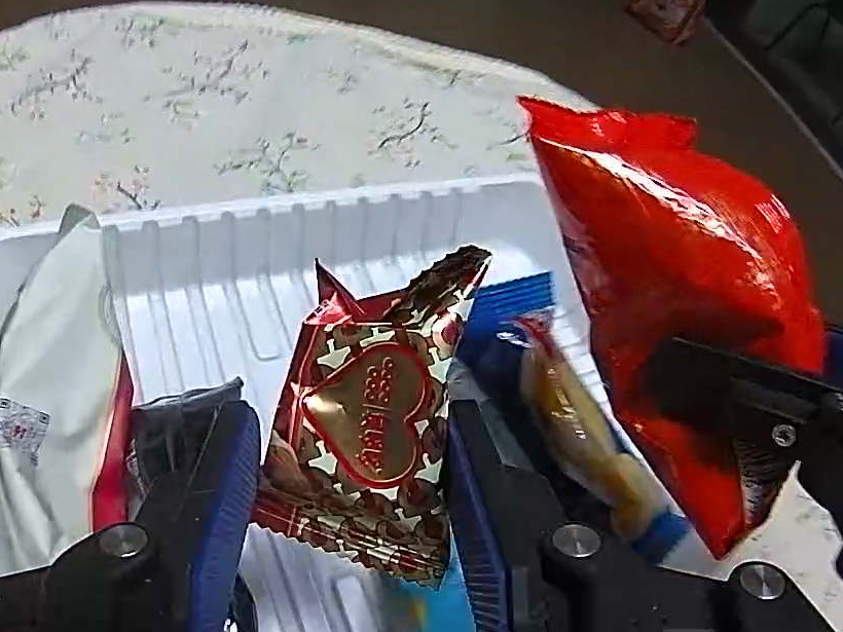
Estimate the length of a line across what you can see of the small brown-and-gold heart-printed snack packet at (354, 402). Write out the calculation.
True span ≈ 3.1 cm
Edge pixels: (283, 392), (446, 415)
Span in the image = sqrt((446 - 283)^2 + (415 - 392)^2) = 165 px
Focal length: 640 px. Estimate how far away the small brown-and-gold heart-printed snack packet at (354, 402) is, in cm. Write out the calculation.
Distance = focal length * true span / span in the image = 640 * 3.1 / 165 = 12.0 cm
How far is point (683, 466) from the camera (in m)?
0.137
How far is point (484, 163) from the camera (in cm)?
34.6
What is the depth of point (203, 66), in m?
0.358
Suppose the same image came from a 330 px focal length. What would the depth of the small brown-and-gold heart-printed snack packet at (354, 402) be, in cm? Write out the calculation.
Distance = focal length * true span / span in the image = 330 * 3.1 / 165 = 6.2 cm
